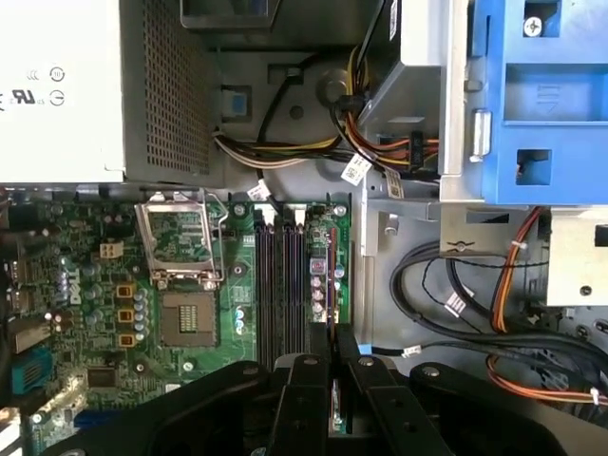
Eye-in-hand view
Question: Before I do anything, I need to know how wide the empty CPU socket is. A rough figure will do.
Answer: 0.04 meters

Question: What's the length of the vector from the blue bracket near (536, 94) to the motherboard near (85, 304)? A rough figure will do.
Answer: 0.30 meters

